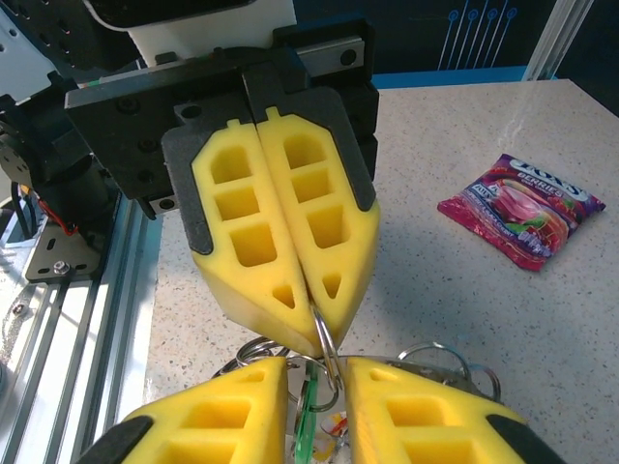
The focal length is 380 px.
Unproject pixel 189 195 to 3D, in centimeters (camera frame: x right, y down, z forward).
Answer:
(-3.3, -1.1, 10.2)

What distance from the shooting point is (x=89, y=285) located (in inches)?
14.69

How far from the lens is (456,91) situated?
0.652m

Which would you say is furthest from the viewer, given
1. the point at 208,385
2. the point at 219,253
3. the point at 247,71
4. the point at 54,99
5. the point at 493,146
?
the point at 493,146

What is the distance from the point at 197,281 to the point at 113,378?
111 mm

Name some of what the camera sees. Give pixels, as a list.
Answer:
- keyring (328, 350)

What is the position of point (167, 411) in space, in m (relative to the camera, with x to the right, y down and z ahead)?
(-0.025, 0.031, 0.066)

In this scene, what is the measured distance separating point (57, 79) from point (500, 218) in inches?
17.90

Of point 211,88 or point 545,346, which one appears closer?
point 211,88

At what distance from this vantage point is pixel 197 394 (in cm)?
7.2

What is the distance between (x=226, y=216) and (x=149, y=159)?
4.4 centimetres

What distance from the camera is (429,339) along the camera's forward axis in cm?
34.4

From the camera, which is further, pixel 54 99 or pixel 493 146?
pixel 493 146

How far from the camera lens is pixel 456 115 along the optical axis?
1.964 feet

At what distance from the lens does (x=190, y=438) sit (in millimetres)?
59

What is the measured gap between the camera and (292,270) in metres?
0.096

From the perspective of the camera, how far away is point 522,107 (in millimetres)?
622

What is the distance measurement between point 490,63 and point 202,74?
0.780 metres
